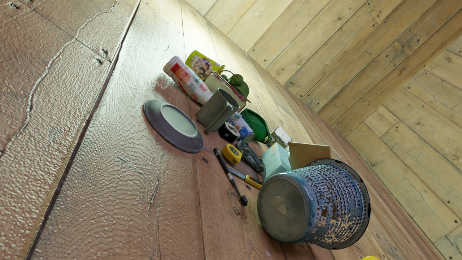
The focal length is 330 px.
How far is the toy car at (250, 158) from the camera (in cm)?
98.5
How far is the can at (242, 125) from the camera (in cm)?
109.4
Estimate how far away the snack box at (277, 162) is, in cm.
103.2
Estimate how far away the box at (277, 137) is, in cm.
134.2
